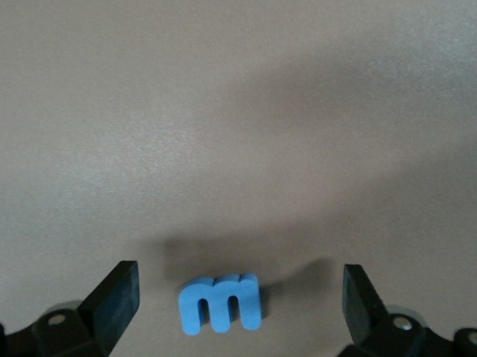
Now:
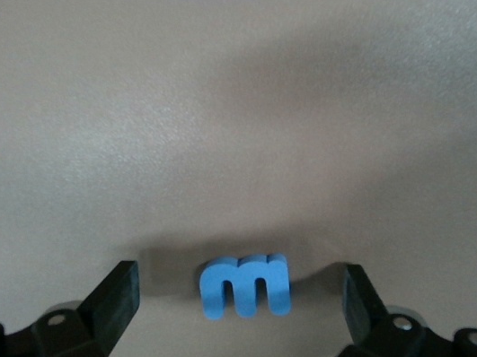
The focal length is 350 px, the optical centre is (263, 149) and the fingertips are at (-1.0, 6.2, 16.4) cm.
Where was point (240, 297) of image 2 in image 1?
[215, 314]
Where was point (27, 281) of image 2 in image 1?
[27, 287]
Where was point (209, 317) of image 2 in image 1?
[188, 333]
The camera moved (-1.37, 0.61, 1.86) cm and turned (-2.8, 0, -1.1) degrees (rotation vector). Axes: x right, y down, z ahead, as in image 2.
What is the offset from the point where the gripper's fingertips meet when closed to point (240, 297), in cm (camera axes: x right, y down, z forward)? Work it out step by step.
In image 1: (215, 314)
Lens distortion: small
Corrected for the turn = (215, 314) rotated by (2.8, 0, 1.1) degrees = (213, 293)
Shift in x = 213 - 240 = -27 px
Pixels from centre = 213 - 263 = -50 px
Depth = (focal length * move right - pixels from centre * move ahead) / shift = (350 * (-1.37) - (-50) * 1.86) / (-27) = (-479.5 - (-93)) / (-27) = -386.5 / (-27) = 14.3 cm
Right of the camera = (x - centre x) * depth / focal length = (240 - 263) * 14.3 / 350 = -0.9 cm
Down from the camera = (y - centre y) * depth / focal length = (297 - 149) * 14.3 / 350 = 6.0 cm
Offset = (right, down, depth) - fingertips = (-0.9, 6.0, 14.3) - (-1.0, 6.2, 16.4) = (0.1, -0.2, -2.1) cm
Between the fingers? yes
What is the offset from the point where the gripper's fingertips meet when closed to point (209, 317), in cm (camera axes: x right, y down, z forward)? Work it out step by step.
In image 1: (188, 333)
Lens distortion: small
Corrected for the turn = (188, 333) rotated by (2.8, 0, 1.1) degrees = (187, 310)
Shift in x = 187 - 209 = -22 px
Pixels from centre = 187 - 263 = -76 px
Depth = (focal length * move right - pixels from centre * move ahead) / shift = (350 * (-1.37) - (-76) * 1.86) / (-22) = (-479.5 - (-141.36)) / (-22) = -338.14 / (-22) = 15.4 cm
Right of the camera = (x - centre x) * depth / focal length = (209 - 263) * 15.4 / 350 = -2.4 cm
Down from the camera = (y - centre y) * depth / focal length = (317 - 149) * 15.4 / 350 = 7.4 cm
Offset = (right, down, depth) - fingertips = (-2.4, 7.4, 15.4) - (-1.0, 6.2, 16.4) = (-1.4, 1.2, -1.0) cm
Between the fingers? maybe
